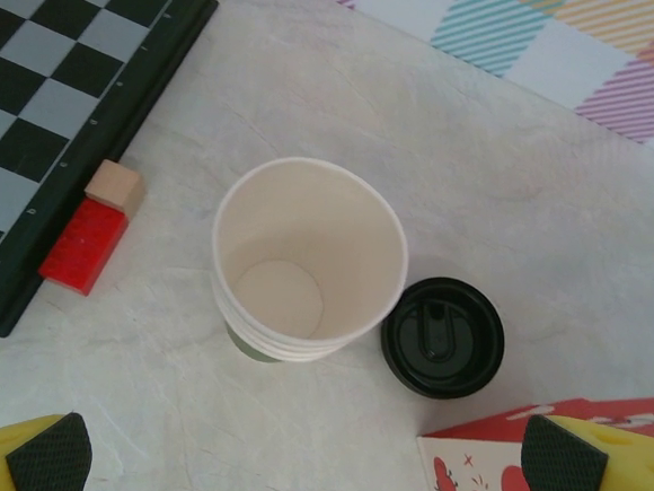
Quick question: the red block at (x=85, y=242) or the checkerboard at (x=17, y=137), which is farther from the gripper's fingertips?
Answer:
the checkerboard
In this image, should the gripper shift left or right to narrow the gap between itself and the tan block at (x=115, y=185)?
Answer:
left
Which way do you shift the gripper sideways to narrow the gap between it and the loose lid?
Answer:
right
